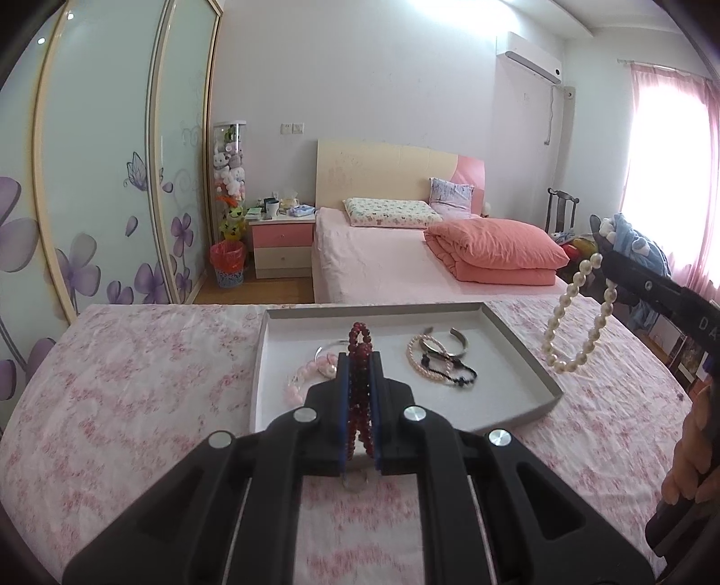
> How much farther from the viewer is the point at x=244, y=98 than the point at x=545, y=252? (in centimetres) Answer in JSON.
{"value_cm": 40}
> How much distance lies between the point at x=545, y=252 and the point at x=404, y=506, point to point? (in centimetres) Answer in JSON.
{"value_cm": 143}
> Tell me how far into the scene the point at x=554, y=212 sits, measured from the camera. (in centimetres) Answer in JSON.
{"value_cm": 215}
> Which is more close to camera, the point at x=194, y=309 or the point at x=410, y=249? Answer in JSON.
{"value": "point at x=194, y=309"}
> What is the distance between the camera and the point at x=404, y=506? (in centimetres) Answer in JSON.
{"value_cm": 17}
